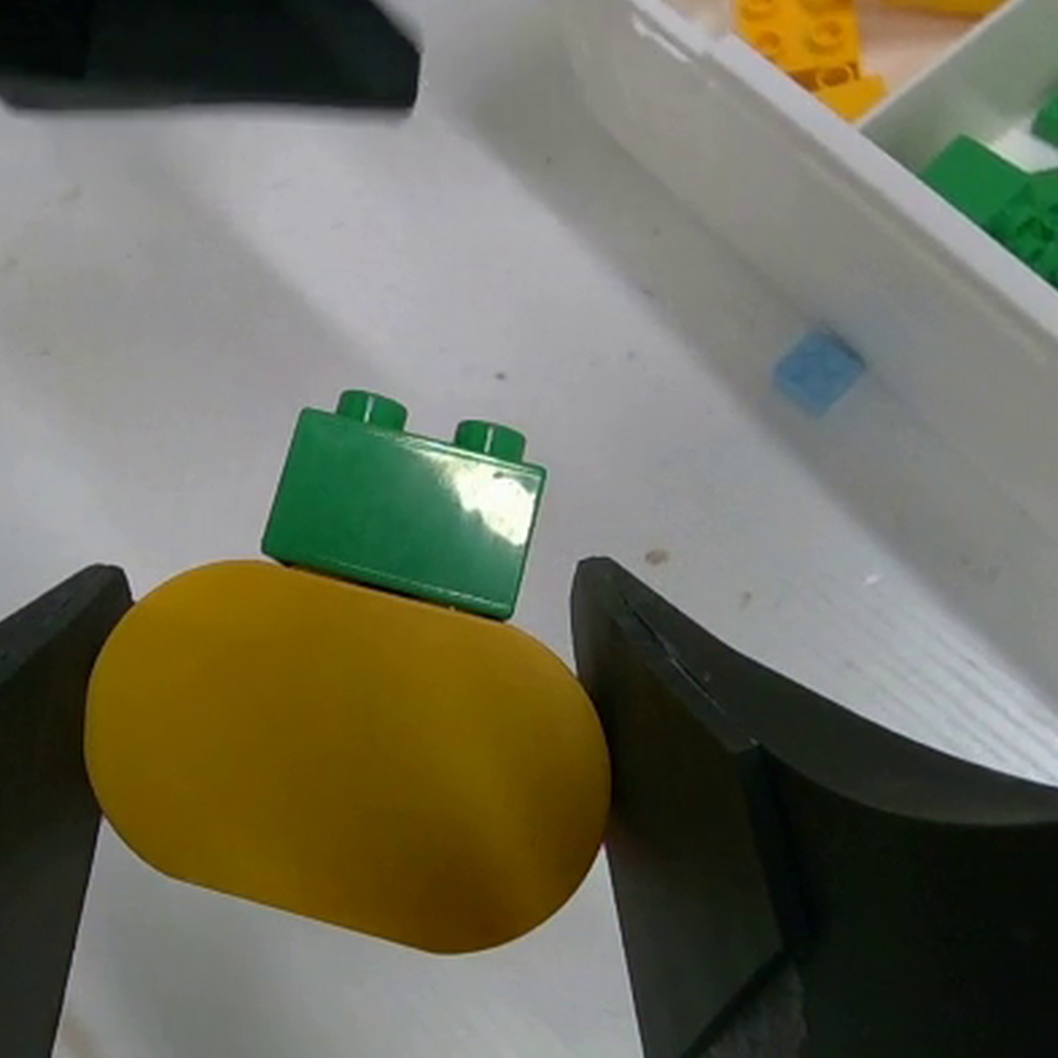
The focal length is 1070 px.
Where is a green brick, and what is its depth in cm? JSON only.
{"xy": [405, 510], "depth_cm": 12.8}
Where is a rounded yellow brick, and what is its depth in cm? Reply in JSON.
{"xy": [345, 760], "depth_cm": 12.3}
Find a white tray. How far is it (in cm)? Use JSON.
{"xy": [744, 98], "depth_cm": 22.0}
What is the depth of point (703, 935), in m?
0.089
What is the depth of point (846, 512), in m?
0.268
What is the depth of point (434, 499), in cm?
12.9
